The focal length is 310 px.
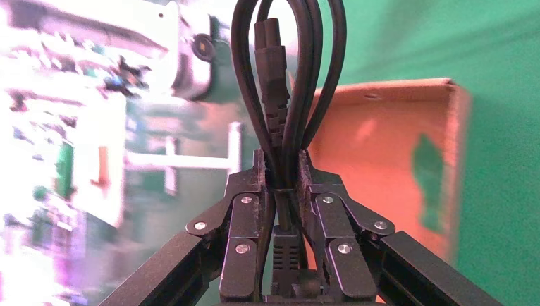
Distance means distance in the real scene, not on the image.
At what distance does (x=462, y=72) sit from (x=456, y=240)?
5.90 inches

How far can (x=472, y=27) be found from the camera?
0.895 feet

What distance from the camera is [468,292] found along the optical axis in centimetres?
8.0

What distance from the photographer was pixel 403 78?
314 mm

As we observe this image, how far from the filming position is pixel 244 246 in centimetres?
9.5

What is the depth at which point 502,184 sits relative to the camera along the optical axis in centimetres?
25.4

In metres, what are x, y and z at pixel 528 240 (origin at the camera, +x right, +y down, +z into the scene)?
(0.202, 0.068, 0.241)

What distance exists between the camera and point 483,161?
0.864 ft

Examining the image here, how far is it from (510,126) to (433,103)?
6.3 cm

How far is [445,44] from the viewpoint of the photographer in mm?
288

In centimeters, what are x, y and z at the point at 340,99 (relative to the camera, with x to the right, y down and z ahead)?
(7.7, -5.9, 34.3)

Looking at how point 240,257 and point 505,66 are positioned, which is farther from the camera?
point 505,66

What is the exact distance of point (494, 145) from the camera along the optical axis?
25.8 centimetres

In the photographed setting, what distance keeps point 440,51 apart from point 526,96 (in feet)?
0.264

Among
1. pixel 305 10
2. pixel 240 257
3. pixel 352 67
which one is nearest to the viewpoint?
pixel 240 257

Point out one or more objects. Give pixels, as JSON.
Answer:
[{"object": "power cord", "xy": [285, 78]}]

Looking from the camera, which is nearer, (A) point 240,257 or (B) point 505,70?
(A) point 240,257

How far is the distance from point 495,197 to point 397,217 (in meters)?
0.086
